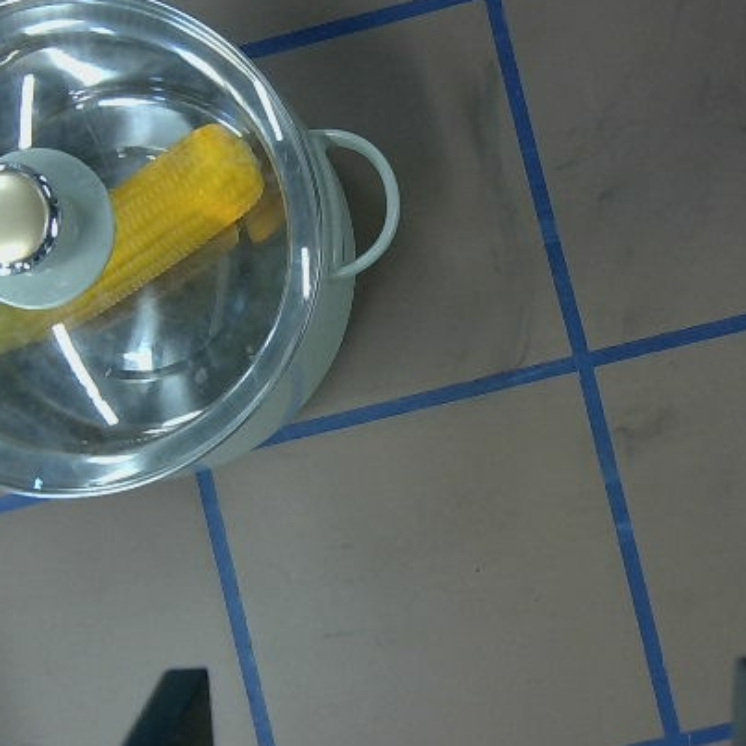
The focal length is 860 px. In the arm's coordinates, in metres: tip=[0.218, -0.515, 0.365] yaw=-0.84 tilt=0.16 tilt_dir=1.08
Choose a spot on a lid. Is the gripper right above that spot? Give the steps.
Lid: pixel (41, 91)
Going straight down, the gripper lands at: (458, 496)
Error right in the image ≈ -0.208 m
Error up in the image ≈ 0.216 m
Image right, in the arm's axes = (cos(yaw), sin(yaw)) = (cos(-0.84), sin(-0.84)) = (0.667, -0.745)
Image up, in the arm's axes = (-sin(yaw), cos(yaw)) = (0.745, 0.667)
Move = error right × image right + error up × image up = -0.208 × (0.667, -0.745) + 0.216 × (0.745, 0.667) = (0.022, 0.299) m
Goal = tip + move = (0.218, -0.515) + (0.022, 0.299) = (0.240, -0.216) m
Distance to move = √(0.022² + 0.299²) = 0.300 m
Lined up (within 0.02 m)? 0.300 ≥ 0.02, so no
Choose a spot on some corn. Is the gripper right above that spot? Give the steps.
Corn: pixel (202, 184)
Going straight down, the gripper lands at: (458, 496)
Error right in the image ≈ -0.127 m
Error up in the image ≈ 0.167 m
Image right, in the arm's axes = (cos(yaw), sin(yaw)) = (cos(-0.84), sin(-0.84)) = (0.667, -0.745)
Image up, in the arm's axes = (-sin(yaw), cos(yaw)) = (0.745, 0.667)
Move = error right × image right + error up × image up = -0.127 × (0.667, -0.745) + 0.167 × (0.745, 0.667) = (0.040, 0.206) m
Goal = tip + move = (0.218, -0.515) + (0.040, 0.206) = (0.258, -0.309) m
Distance to move = √(0.040² + 0.206²) = 0.210 m
Lined up (within 0.02 m)? 0.210 ≥ 0.02, so no
